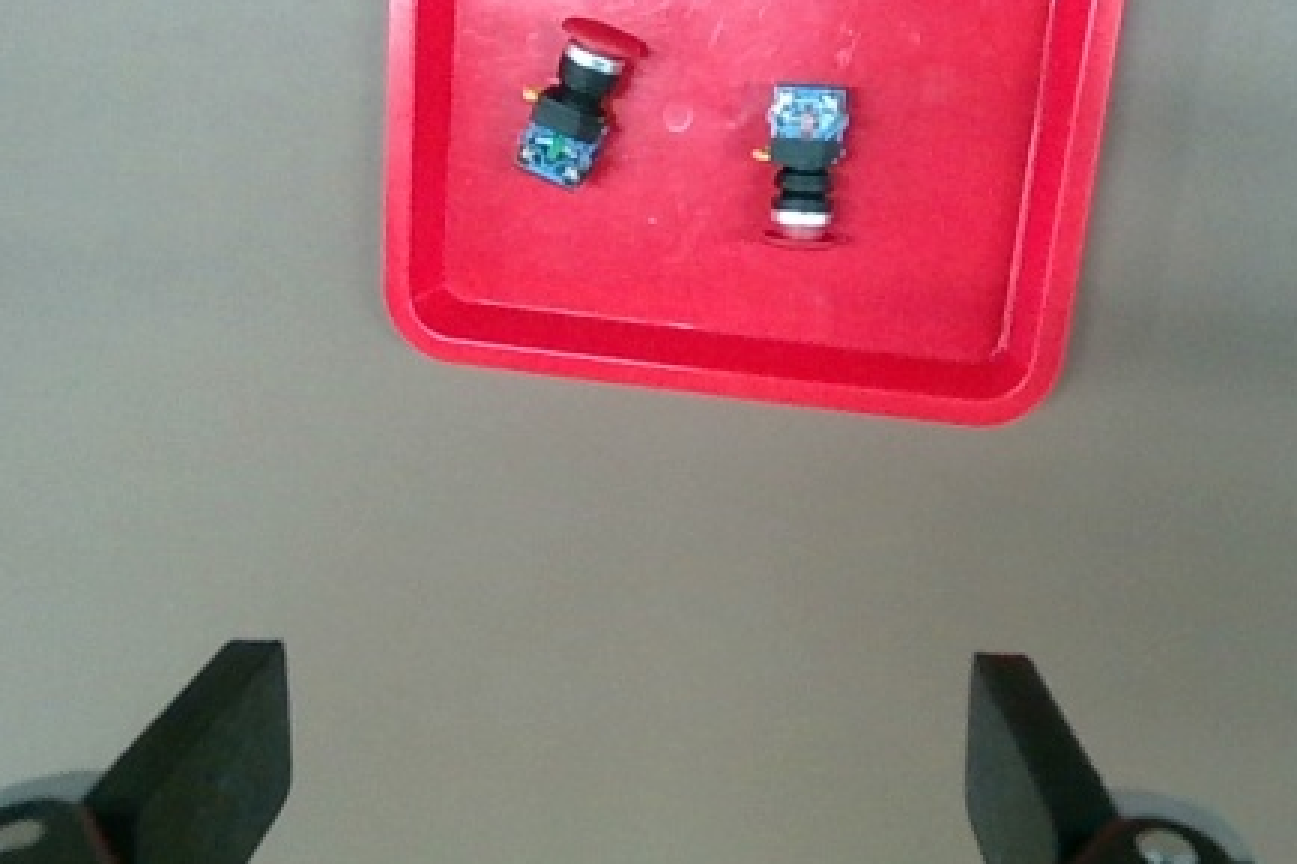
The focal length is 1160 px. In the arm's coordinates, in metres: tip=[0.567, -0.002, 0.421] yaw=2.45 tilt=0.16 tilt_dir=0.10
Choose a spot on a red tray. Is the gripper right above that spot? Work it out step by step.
Red tray: pixel (754, 375)
Where the gripper would land: (774, 245)
Offset right in the picture ≈ -0.010 m
Offset up in the picture ≈ -0.066 m
Picture right, in the arm's axes = (cos(yaw), sin(yaw)) = (cos(2.45), sin(2.45)) = (-0.770, 0.638)
Picture up, in the arm's axes = (-sin(yaw), cos(yaw)) = (-0.638, -0.770)
Move = offset right × picture right + offset up × picture up = -0.010 × (-0.770, 0.638) + (-0.066) × (-0.638, -0.770) = (0.050, 0.044) m
New position = tip + move = (0.567, -0.002) + (0.050, 0.044) = (0.617, 0.042) m
Length of the move = √(0.050² + 0.044²) = 0.067 m
Lined up (within 0.02 m)? 0.067 ≥ 0.02, so no
